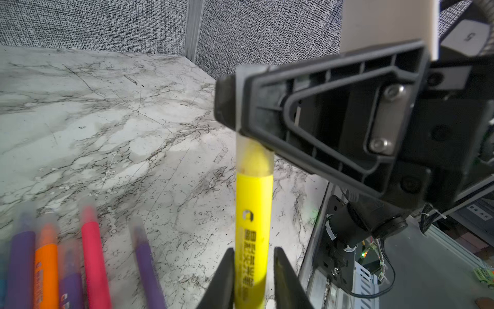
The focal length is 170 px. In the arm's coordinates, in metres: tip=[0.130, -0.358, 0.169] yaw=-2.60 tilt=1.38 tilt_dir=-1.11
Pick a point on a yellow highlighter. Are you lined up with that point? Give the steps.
Yellow highlighter: pixel (247, 298)
Spot straight below the gripper: below the image
Gap right in the image ≈ -0.003 m
Gap up in the image ≈ -0.019 m (measured parallel to the ground, though from here the point appears above the landing spot)
Image right, in the arm's axes = (cos(yaw), sin(yaw)) = (cos(-2.60), sin(-2.60)) = (-0.857, -0.516)
Image up, in the arm's axes = (-sin(yaw), cos(yaw)) = (0.516, -0.857)
Move = gap right × image right + gap up × image up = -0.003 × (-0.857, -0.516) + (-0.019) × (0.516, -0.857) = (-0.007, 0.018) m
Goal = tip + move = (0.130, -0.358) + (-0.007, 0.018) = (0.123, -0.340) m
Length of the move = √((-0.007)² + 0.018²) = 0.019 m
Lined up (within 0.02 m)? 0.019 < 0.02, so yes
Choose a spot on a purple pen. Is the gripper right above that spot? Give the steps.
Purple pen: pixel (153, 291)
Spot straight below the gripper: below the image
Gap right in the image ≈ -0.050 m
Gap up in the image ≈ 0.016 m
Image right, in the arm's axes = (cos(yaw), sin(yaw)) = (cos(-2.60), sin(-2.60)) = (-0.857, -0.516)
Image up, in the arm's axes = (-sin(yaw), cos(yaw)) = (0.516, -0.857)
Move = gap right × image right + gap up × image up = -0.050 × (-0.857, -0.516) + 0.016 × (0.516, -0.857) = (0.051, 0.012) m
Goal = tip + move = (0.130, -0.358) + (0.051, 0.012) = (0.181, -0.346) m
Length of the move = √(0.051² + 0.012²) = 0.052 m
Lined up (within 0.02 m)? 0.052 ≥ 0.02, so no
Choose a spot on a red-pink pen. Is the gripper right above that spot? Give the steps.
Red-pink pen: pixel (96, 281)
Spot straight below the gripper: below the image
Gap right in the image ≈ -0.104 m
Gap up in the image ≈ 0.018 m
Image right, in the arm's axes = (cos(yaw), sin(yaw)) = (cos(-2.60), sin(-2.60)) = (-0.857, -0.516)
Image up, in the arm's axes = (-sin(yaw), cos(yaw)) = (0.516, -0.857)
Move = gap right × image right + gap up × image up = -0.104 × (-0.857, -0.516) + 0.018 × (0.516, -0.857) = (0.098, 0.038) m
Goal = tip + move = (0.130, -0.358) + (0.098, 0.038) = (0.228, -0.320) m
Length of the move = √(0.098² + 0.038²) = 0.105 m
Lined up (within 0.02 m)? 0.105 ≥ 0.02, so no
